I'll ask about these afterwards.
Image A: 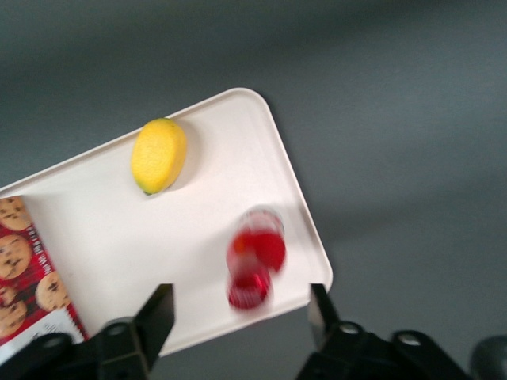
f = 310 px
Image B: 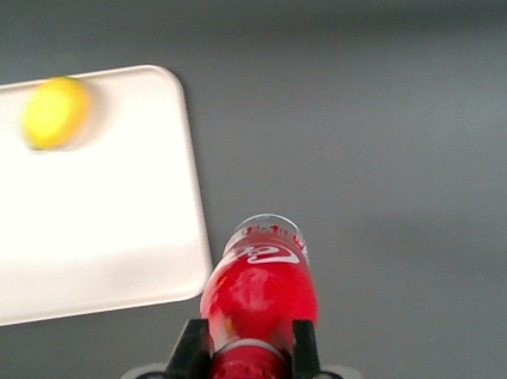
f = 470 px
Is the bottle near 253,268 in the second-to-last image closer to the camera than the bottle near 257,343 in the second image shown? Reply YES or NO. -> NO.
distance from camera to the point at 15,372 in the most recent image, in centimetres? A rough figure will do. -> Approx. 54 cm.
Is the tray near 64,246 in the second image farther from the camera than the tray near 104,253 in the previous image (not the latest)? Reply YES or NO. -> YES.
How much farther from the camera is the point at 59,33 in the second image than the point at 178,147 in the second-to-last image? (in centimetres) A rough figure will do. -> 19 cm.
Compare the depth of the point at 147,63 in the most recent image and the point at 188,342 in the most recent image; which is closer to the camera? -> The point at 188,342 in the most recent image.
